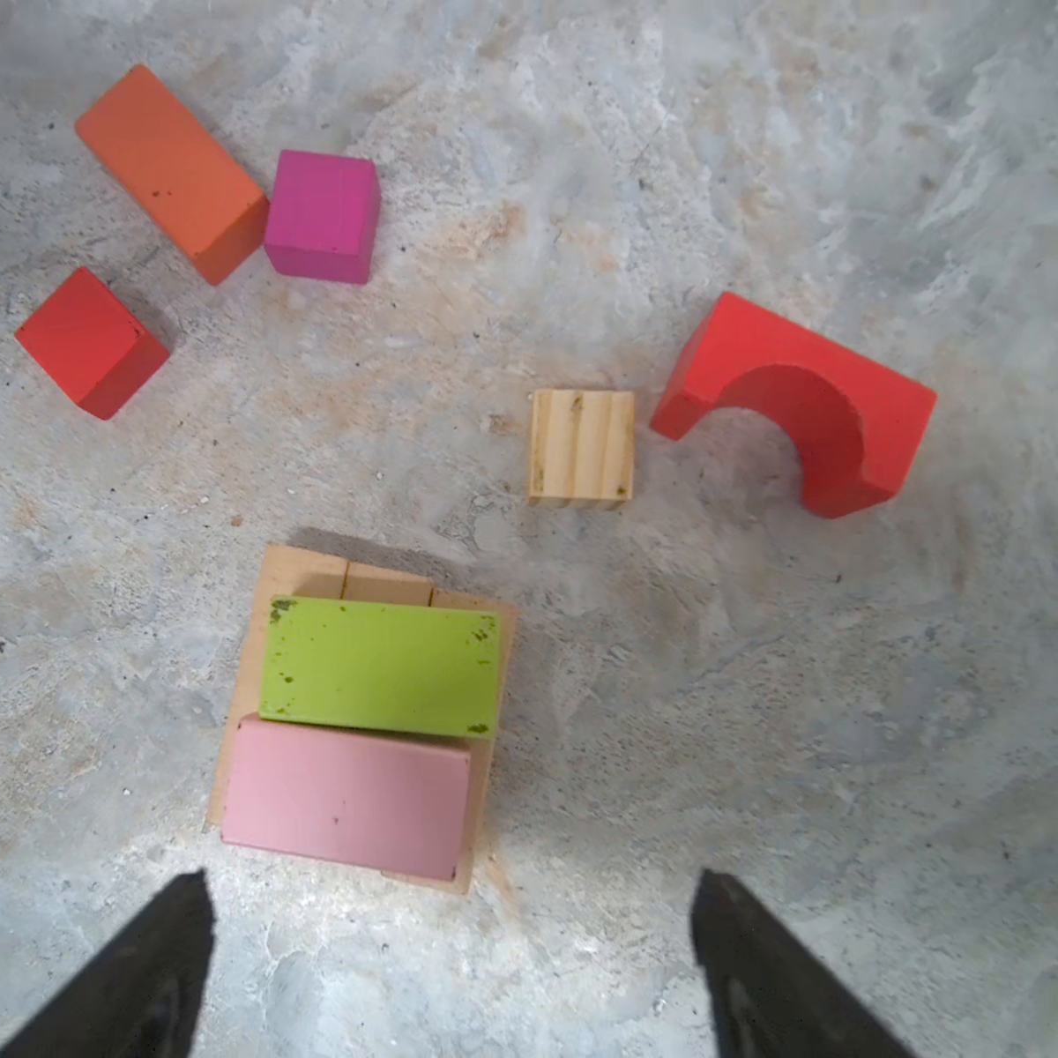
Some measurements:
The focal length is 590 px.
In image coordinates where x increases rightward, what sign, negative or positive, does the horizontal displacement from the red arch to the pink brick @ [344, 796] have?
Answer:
negative
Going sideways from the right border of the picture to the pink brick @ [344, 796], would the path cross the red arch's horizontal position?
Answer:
yes
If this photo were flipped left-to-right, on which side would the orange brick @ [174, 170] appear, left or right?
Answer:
right
